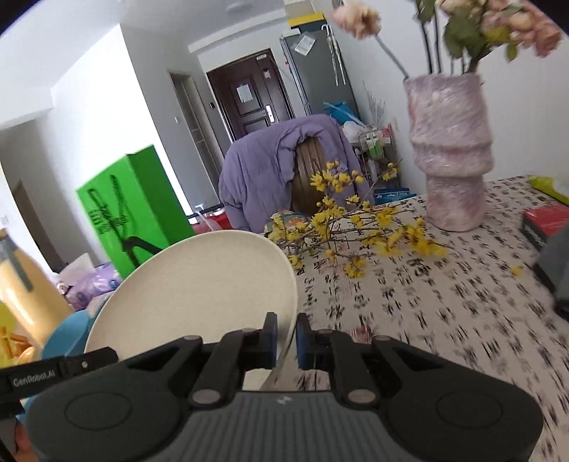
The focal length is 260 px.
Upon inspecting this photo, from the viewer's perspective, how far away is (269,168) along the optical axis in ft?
3.35

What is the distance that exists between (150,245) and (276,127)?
787 millimetres

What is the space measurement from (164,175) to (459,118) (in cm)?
50.7

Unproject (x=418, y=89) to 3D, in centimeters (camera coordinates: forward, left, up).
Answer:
(27.6, -18.3, 23.0)

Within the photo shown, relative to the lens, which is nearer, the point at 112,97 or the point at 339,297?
the point at 339,297

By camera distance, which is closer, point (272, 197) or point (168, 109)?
point (272, 197)

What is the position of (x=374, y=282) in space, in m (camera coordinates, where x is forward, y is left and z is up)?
(0.336, -0.117, -0.034)

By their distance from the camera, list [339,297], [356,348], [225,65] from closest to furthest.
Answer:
[356,348], [339,297], [225,65]

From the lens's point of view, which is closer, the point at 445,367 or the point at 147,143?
the point at 445,367

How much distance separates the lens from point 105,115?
6.961ft

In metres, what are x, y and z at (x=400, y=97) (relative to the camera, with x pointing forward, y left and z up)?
(1.289, -0.696, 0.970)

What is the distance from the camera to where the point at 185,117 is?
9.779ft

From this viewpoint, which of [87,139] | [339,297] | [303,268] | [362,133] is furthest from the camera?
[87,139]

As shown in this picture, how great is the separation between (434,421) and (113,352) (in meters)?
0.21

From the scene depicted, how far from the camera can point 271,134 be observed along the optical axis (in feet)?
3.28

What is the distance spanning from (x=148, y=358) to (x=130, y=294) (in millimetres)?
168

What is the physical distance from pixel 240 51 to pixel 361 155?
11.875 ft

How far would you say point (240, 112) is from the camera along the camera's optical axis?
13.846 feet

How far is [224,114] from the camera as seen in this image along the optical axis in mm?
4235

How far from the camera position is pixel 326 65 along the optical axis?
2270 mm

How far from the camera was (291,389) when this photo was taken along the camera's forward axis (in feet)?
0.81

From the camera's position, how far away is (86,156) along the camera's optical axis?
2375mm

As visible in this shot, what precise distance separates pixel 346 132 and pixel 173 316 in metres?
1.95
